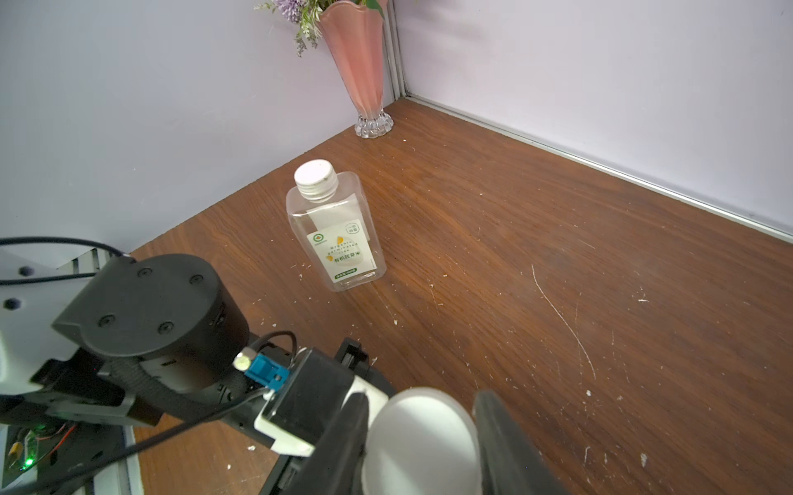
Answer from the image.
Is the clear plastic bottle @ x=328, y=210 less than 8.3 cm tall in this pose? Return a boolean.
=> False
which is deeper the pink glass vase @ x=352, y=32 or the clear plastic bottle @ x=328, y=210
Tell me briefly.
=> The pink glass vase, I'd say.
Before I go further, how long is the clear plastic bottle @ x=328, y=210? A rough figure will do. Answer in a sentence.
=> It comes to about 16 cm.
